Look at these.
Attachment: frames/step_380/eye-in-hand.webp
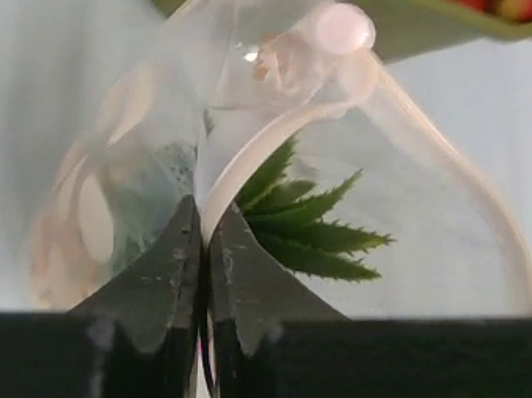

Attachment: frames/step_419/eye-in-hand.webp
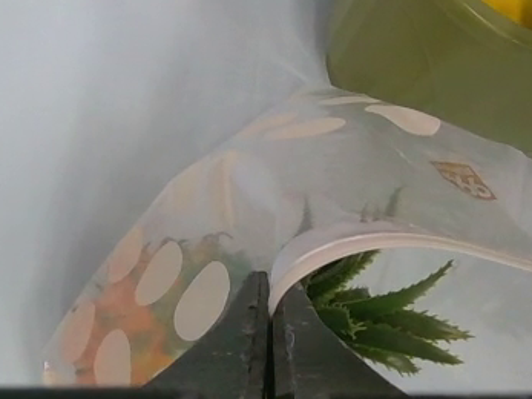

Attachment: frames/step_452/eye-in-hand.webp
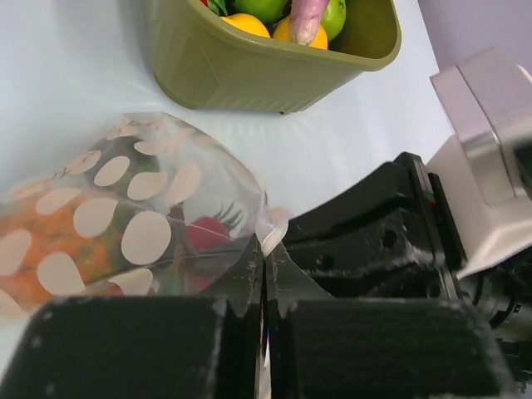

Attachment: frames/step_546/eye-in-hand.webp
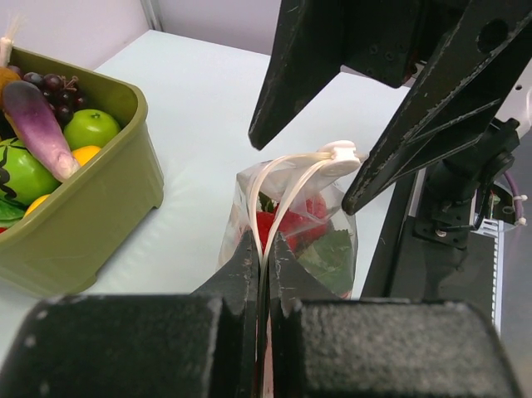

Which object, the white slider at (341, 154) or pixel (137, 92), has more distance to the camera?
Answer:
pixel (137, 92)
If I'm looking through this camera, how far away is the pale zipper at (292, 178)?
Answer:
12.2 centimetres
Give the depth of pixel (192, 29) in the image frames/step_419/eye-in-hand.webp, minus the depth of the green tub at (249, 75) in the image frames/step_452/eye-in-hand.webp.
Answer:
7.6 centimetres
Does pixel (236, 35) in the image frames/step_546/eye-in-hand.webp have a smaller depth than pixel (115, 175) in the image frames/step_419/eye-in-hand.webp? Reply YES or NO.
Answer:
NO
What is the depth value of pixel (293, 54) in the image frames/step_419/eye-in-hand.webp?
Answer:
41.5 centimetres
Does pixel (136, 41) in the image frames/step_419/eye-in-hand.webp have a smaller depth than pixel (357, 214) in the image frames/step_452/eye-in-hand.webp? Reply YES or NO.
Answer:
NO
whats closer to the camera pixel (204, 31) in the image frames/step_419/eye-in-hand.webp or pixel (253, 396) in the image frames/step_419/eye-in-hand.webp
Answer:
pixel (253, 396) in the image frames/step_419/eye-in-hand.webp
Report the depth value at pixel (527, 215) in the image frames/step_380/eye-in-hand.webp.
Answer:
64.0 centimetres
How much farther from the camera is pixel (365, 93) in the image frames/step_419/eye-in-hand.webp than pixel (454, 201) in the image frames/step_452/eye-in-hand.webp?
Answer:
23.8 centimetres
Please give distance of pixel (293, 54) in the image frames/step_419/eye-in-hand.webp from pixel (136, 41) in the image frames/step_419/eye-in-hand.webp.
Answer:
10.6 centimetres
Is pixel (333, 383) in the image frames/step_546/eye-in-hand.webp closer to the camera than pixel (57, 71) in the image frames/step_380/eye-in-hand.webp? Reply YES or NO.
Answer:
YES
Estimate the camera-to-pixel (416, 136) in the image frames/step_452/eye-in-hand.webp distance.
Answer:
63.1 centimetres
